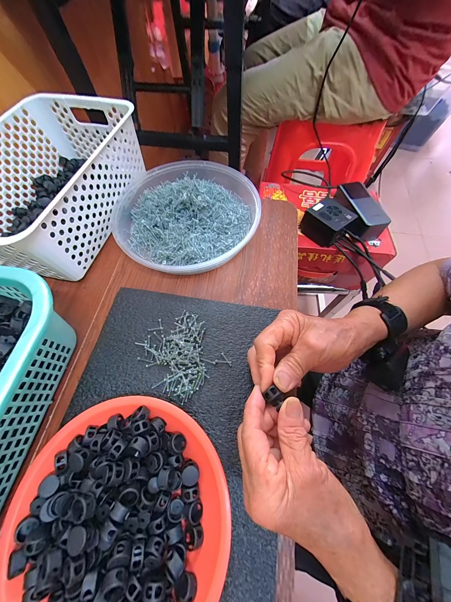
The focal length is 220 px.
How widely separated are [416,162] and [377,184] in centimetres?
33.0

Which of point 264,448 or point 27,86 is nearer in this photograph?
point 264,448

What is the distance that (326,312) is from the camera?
72.6cm

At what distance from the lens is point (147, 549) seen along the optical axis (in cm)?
18.2

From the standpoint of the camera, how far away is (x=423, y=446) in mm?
198

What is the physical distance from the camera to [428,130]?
1.116 metres

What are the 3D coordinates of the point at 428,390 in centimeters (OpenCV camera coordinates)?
(20.1, 8.9, 21.5)

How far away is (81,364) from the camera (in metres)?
0.285

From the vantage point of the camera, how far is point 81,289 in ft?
1.110

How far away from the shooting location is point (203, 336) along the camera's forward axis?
0.939 ft

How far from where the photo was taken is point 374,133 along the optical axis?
62.4 cm

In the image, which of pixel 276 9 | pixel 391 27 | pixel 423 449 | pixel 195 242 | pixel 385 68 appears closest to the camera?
pixel 423 449

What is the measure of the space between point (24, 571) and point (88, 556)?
0.062 metres

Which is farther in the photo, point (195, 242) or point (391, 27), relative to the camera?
point (391, 27)

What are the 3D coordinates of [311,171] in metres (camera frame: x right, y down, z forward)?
(0.430, -0.644, 1.081)

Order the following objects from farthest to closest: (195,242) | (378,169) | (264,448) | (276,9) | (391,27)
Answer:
(378,169)
(276,9)
(391,27)
(195,242)
(264,448)

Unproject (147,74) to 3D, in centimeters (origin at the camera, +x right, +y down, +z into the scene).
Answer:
(-31.5, -90.8, 87.2)

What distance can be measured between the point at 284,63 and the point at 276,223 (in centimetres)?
45.6

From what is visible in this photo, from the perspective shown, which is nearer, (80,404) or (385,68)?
(80,404)

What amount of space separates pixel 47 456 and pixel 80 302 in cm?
19.3

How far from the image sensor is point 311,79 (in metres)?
0.528

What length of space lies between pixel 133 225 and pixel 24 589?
0.406 meters

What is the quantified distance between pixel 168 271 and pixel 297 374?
0.694 ft
